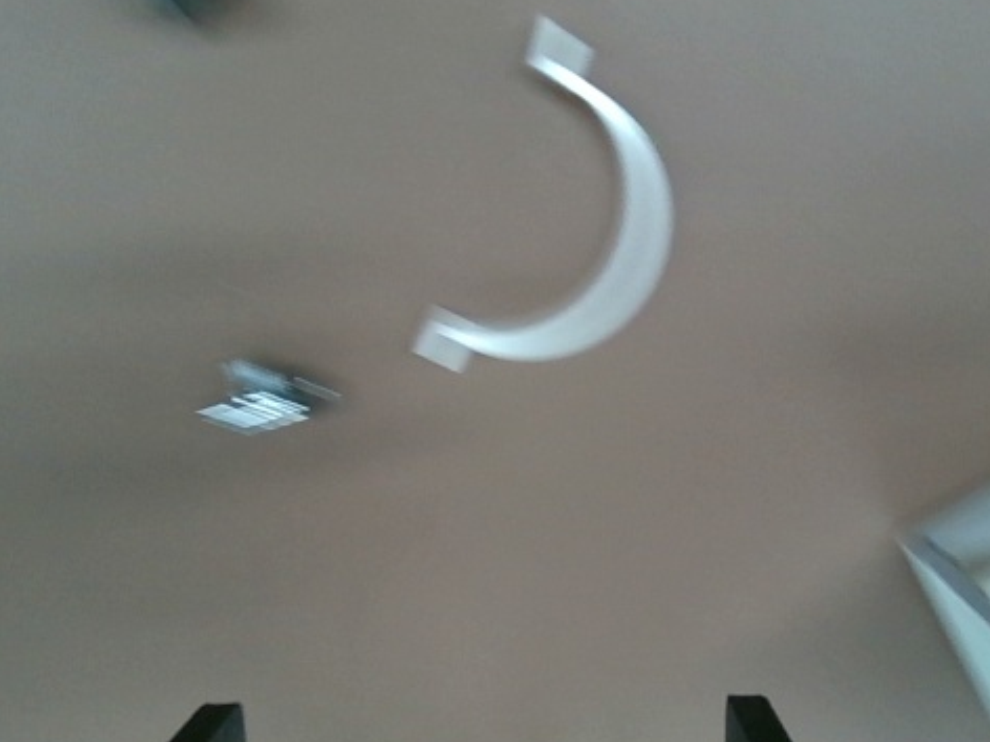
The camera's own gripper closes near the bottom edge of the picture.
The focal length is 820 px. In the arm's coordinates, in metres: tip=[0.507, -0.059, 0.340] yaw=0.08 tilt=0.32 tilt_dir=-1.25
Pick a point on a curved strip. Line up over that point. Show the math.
Curved strip: at (642, 225)
Spot straight below the gripper: (474, 292)
Offset right in the picture ≈ 0.098 m
Offset up in the picture ≈ 0.038 m
Picture right, in the arm's axes = (cos(yaw), sin(yaw)) = (cos(0.08), sin(0.08)) = (0.997, 0.080)
Picture up, in the arm's axes = (-sin(yaw), cos(yaw)) = (-0.080, 0.997)
Move = offset right × picture right + offset up × picture up = 0.098 × (0.997, 0.080) + 0.038 × (-0.080, 0.997) = (0.095, 0.046) m
Goal = tip + move = (0.507, -0.059) + (0.095, 0.046) = (0.602, -0.013) m
Distance to move = √(0.095² + 0.046²) = 0.106 m
Lined up already (within 0.02 m)? 0.106 ≥ 0.02, so no
